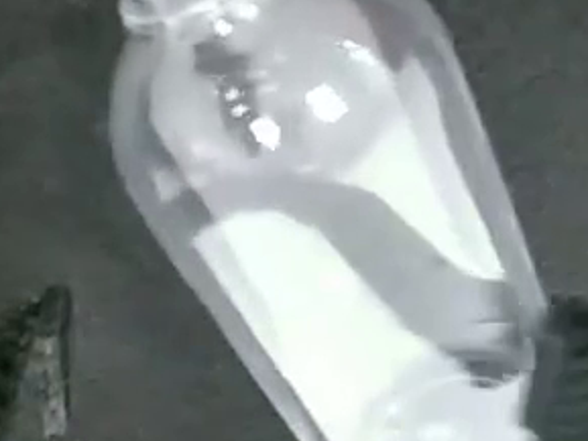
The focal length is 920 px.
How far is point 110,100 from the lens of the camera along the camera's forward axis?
12.6 cm

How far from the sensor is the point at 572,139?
15.8 centimetres

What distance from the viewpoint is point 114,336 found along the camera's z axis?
0.152 metres

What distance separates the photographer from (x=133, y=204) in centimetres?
13.6

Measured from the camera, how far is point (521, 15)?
5.51 inches

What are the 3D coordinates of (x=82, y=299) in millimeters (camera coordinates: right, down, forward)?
(-34, 13, 145)

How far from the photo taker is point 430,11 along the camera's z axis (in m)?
0.134

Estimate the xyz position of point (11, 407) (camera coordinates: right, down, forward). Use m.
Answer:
(-0.032, 0.022, 0.103)

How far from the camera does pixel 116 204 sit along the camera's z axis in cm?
13.6

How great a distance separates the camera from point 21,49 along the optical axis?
0.386 feet

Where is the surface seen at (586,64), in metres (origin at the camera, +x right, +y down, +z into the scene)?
(0.044, -0.024, 0.149)

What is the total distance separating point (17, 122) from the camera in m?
0.123

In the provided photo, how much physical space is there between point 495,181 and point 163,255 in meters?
0.056

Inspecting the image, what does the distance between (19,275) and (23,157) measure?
0.071ft
